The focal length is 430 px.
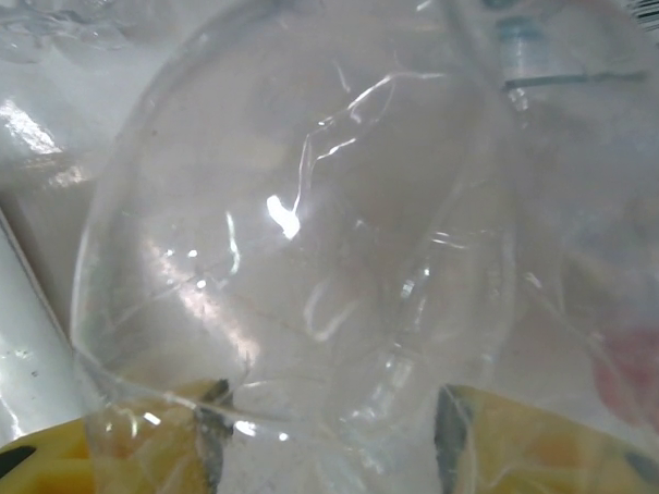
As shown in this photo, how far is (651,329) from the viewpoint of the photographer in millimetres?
148

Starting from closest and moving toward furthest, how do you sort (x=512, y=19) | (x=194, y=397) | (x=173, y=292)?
(x=194, y=397) < (x=512, y=19) < (x=173, y=292)

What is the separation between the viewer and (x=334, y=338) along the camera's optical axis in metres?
0.153

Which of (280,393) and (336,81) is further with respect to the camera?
(280,393)

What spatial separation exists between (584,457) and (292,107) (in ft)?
0.383

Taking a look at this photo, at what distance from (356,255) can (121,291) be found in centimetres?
8.4

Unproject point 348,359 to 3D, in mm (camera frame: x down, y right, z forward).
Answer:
(41, 7, 154)

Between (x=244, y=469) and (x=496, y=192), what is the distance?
0.112 metres

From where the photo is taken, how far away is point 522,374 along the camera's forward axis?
6.02 inches

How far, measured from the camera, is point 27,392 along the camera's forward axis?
16.5 centimetres

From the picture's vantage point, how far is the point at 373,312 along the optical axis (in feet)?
0.496

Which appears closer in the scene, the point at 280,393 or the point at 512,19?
the point at 512,19

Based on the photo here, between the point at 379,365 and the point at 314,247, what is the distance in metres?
0.049

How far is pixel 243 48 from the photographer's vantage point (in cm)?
13.2

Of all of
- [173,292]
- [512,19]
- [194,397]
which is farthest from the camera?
[173,292]

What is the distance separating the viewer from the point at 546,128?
0.445ft

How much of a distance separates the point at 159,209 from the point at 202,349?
0.052 metres

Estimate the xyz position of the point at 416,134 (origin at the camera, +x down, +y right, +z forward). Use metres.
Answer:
(-0.036, 0.028, 0.139)

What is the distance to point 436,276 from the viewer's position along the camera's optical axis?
0.486 feet

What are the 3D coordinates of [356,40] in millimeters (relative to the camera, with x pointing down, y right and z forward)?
(-64, 8, 132)

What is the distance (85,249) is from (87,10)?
0.254ft

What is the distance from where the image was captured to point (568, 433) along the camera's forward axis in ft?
0.225

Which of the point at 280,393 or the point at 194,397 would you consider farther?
the point at 280,393
